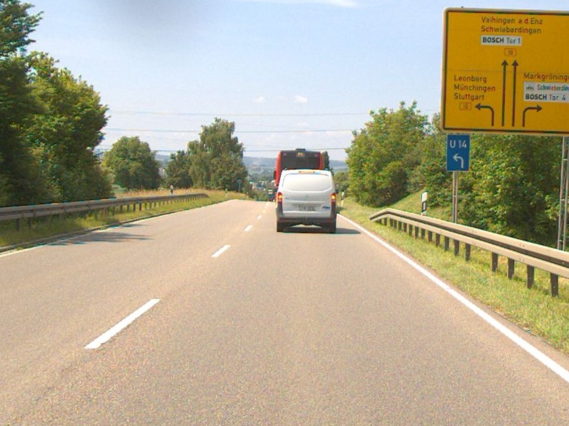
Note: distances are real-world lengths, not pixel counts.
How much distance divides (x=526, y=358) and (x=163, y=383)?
10.7ft

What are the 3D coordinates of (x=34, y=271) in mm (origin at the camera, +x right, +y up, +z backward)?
(-4191, -930, -18076)

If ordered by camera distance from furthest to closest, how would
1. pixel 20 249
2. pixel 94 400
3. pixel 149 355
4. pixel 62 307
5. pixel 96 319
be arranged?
pixel 20 249, pixel 62 307, pixel 96 319, pixel 149 355, pixel 94 400

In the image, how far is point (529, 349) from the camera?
32.3 feet

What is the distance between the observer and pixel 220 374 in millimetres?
8409

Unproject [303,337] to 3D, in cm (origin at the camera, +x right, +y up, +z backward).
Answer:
(19, -118, -1049)

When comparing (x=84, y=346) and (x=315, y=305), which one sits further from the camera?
(x=315, y=305)

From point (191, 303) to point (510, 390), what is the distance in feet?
20.5

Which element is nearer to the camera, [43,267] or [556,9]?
[43,267]

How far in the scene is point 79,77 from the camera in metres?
45.6

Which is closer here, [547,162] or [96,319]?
[96,319]

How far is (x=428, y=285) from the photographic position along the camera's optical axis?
1582cm

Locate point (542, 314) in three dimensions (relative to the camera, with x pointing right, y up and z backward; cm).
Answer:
(284, -107, -1157)

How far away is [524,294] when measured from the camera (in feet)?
43.5

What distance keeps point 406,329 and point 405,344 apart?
1005mm

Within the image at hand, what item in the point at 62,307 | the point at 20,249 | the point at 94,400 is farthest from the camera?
the point at 20,249

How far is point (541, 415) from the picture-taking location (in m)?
7.03

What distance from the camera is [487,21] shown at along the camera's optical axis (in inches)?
1042

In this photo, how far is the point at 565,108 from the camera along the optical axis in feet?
86.6

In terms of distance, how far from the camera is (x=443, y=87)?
26.7 meters

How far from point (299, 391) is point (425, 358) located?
178 centimetres

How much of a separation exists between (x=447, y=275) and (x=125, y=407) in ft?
35.2

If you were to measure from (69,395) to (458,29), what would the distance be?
67.3 feet
